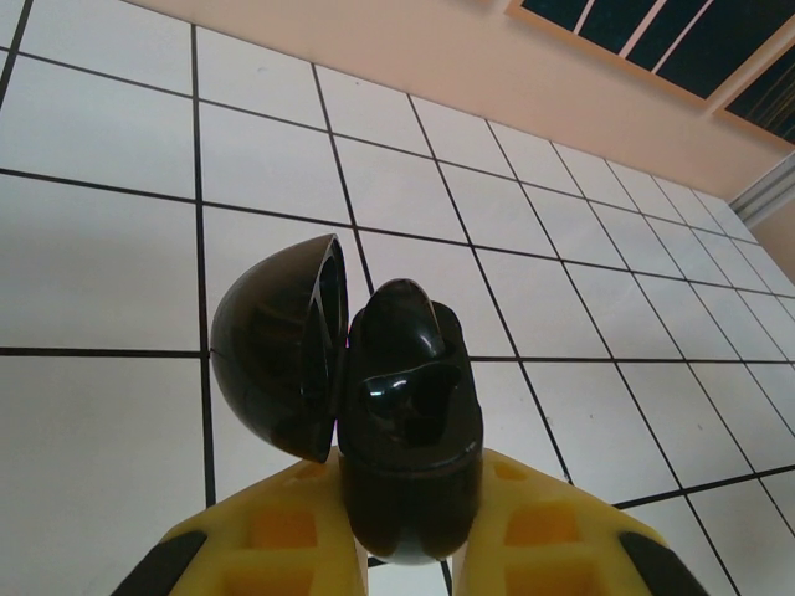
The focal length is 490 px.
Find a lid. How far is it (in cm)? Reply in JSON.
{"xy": [280, 323], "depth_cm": 6.5}
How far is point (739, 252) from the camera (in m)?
0.66
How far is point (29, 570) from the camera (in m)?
0.16
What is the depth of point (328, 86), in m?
0.42
